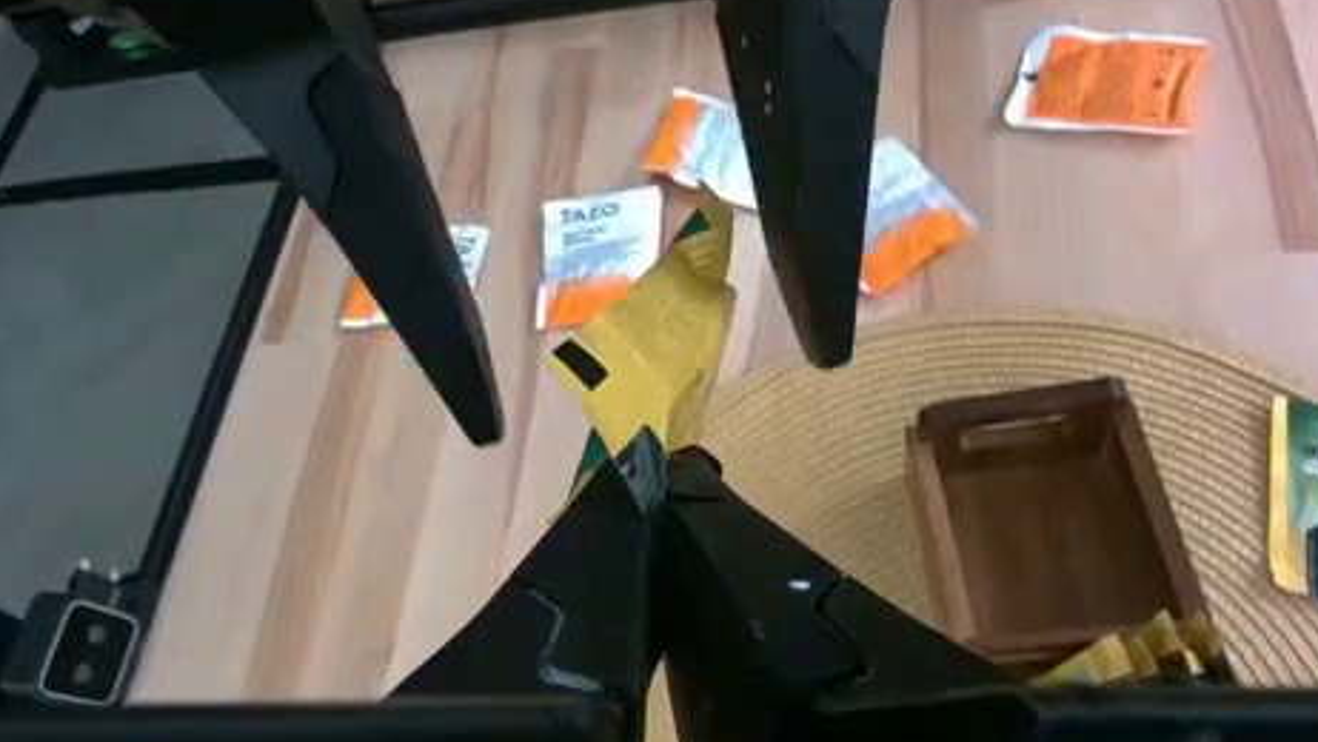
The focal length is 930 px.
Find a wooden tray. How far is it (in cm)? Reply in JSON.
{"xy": [1054, 543], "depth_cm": 35.1}
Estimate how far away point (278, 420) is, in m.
0.511
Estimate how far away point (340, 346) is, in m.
0.523
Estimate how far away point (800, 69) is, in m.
0.110
